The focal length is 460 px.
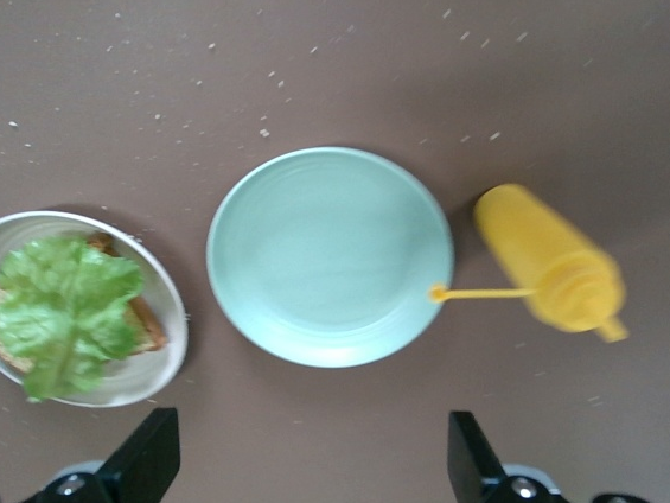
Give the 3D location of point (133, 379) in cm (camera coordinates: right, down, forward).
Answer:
(-19.3, 12.2, 44.2)

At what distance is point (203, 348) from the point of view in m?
0.446

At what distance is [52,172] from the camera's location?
0.379m

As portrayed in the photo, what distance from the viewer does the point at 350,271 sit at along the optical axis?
0.402 meters

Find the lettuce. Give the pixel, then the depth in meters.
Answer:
(67,305), 0.378 meters

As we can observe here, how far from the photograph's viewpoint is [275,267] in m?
0.402

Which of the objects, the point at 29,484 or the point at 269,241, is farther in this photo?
the point at 29,484

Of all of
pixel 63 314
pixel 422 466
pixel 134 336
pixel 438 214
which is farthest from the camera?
pixel 422 466

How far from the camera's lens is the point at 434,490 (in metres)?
0.518

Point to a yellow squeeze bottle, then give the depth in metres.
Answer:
(549,269), 0.251 metres

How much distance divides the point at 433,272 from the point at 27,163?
34.4 centimetres

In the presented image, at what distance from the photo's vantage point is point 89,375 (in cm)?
40.4

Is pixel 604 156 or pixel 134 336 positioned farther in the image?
pixel 134 336

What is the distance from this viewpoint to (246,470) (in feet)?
1.683

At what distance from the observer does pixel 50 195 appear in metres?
0.388

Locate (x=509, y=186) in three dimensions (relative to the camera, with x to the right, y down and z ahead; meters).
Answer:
(0.139, -0.052, 0.362)

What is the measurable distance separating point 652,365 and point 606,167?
0.715ft

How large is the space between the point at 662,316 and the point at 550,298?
25.0 centimetres

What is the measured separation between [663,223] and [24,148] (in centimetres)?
53.0
